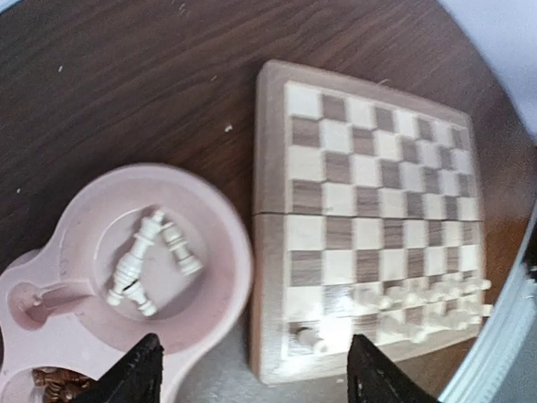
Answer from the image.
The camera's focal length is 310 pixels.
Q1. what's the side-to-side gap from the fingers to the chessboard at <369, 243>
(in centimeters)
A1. 10.2 cm right.

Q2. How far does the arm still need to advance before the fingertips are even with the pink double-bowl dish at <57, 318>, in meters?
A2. Roughly 0.053 m.

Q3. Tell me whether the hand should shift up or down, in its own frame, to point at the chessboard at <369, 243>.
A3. Down.

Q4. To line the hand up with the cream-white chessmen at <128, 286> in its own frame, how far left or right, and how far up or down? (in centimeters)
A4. 9.9 cm left, 6.9 cm down.

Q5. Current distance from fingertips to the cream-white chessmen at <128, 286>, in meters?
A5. Roughly 0.160 m.

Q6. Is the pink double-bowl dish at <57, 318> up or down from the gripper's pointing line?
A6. Down.

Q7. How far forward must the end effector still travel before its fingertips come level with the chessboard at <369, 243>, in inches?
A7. Roughly 6.2 in.

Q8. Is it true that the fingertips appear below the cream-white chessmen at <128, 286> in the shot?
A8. Yes.

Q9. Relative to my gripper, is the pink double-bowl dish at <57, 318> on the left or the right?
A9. Left.

